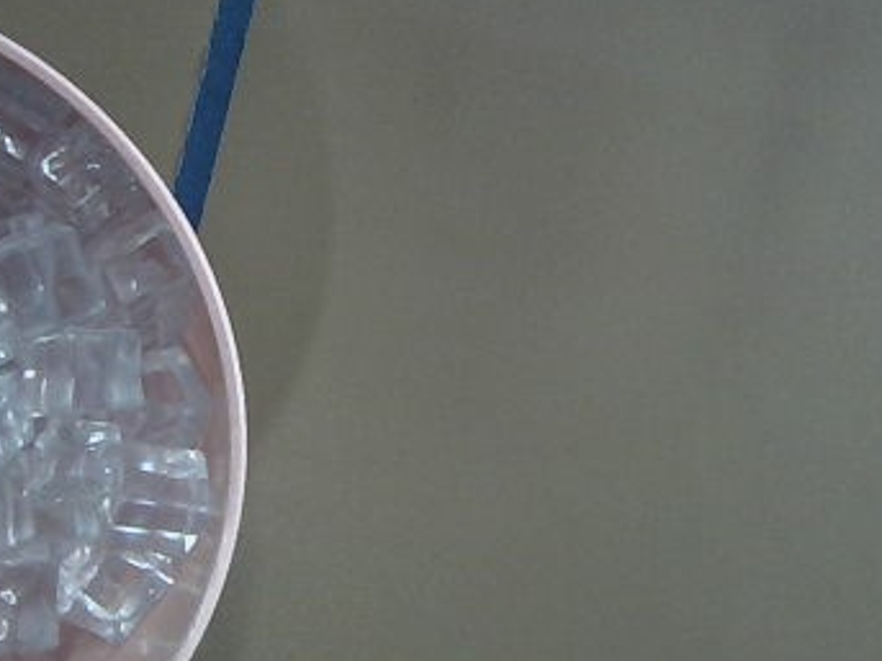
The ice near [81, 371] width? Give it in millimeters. 30
